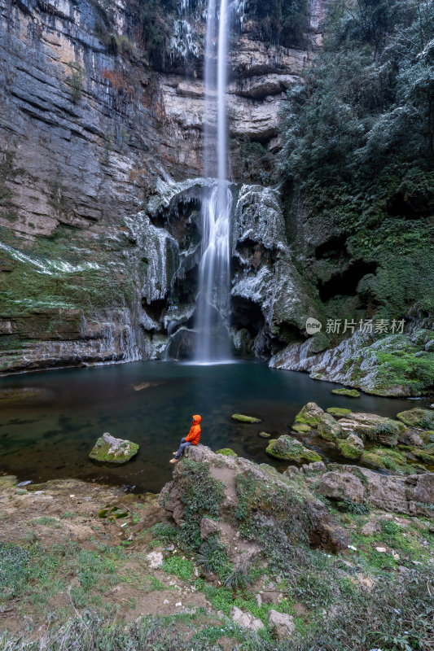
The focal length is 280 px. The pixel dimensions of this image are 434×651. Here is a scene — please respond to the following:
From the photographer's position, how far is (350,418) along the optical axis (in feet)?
26.6

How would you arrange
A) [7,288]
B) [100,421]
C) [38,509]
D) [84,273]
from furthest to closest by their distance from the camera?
[84,273]
[7,288]
[100,421]
[38,509]

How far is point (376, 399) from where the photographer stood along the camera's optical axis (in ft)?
34.7

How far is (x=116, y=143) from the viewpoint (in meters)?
23.9

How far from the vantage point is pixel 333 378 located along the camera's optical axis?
13570mm

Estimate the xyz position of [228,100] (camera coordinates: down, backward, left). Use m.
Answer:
(-23.77, -29.58, -1.20)

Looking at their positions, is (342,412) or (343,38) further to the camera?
(343,38)

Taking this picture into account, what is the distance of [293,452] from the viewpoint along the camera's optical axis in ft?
19.5

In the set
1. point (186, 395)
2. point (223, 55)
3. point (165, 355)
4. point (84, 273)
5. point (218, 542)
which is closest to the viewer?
point (218, 542)

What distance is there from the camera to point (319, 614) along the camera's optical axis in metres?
2.12

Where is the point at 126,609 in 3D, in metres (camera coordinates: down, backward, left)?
(2.26, -2.23, 0.72)

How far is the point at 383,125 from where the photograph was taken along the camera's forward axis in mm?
15273

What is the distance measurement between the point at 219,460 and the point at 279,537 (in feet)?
3.79

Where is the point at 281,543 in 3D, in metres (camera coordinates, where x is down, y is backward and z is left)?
(2.31, -2.96, -0.68)

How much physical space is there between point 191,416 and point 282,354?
1099 centimetres

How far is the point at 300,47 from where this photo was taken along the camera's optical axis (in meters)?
29.3

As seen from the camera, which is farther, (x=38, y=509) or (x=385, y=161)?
(x=385, y=161)

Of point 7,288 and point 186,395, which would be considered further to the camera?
point 7,288

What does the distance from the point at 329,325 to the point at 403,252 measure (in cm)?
534

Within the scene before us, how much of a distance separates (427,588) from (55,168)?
25961mm

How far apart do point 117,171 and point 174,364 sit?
1686 cm

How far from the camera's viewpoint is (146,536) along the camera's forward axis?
3471 mm

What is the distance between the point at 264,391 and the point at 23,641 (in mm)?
11409
